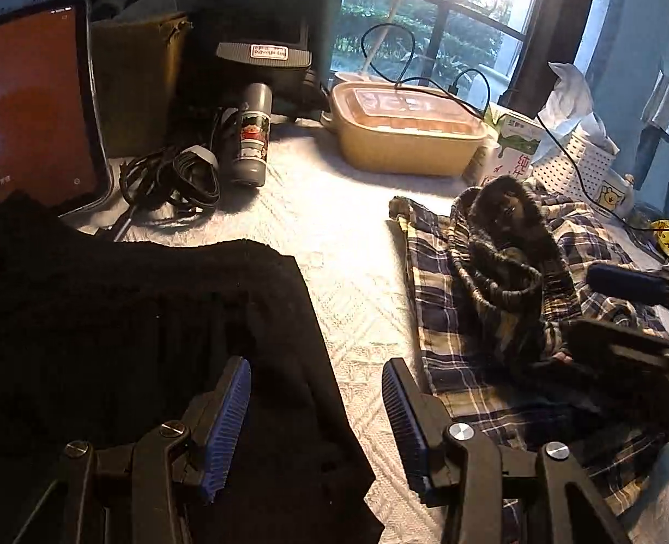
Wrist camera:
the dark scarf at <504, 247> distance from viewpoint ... 0.195 metres
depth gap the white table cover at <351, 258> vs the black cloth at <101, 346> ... 0.113 metres
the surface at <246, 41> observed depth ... 0.264 metres
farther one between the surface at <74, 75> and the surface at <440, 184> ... the surface at <440, 184>
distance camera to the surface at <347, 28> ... 1.658 metres
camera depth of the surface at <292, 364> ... 0.141 metres
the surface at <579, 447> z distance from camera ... 0.139 metres
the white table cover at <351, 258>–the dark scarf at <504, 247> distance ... 0.104 metres
